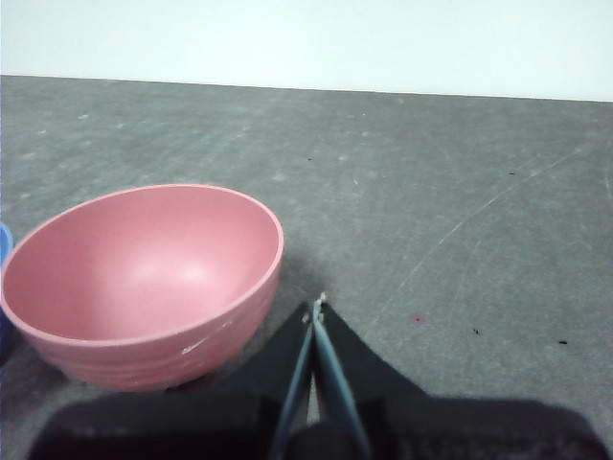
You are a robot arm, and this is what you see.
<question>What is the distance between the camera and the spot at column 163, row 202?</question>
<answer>307 millimeters.</answer>
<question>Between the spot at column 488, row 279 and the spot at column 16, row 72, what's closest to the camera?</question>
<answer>The spot at column 488, row 279.</answer>
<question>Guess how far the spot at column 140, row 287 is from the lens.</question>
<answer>309 millimeters.</answer>
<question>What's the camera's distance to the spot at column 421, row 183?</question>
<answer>457 millimeters.</answer>
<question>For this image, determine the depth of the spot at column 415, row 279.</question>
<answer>329 millimeters.</answer>
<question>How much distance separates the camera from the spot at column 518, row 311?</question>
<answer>300 millimeters.</answer>
